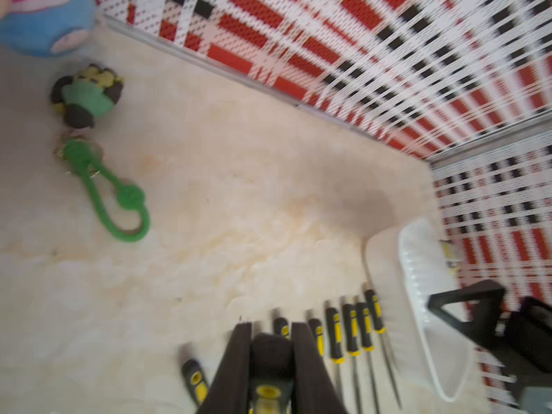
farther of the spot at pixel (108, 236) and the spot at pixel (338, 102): the spot at pixel (338, 102)
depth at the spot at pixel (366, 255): 40.3 cm
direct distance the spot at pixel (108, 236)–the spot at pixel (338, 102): 45.1 cm
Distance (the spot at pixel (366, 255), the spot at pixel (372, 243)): 2.2 cm
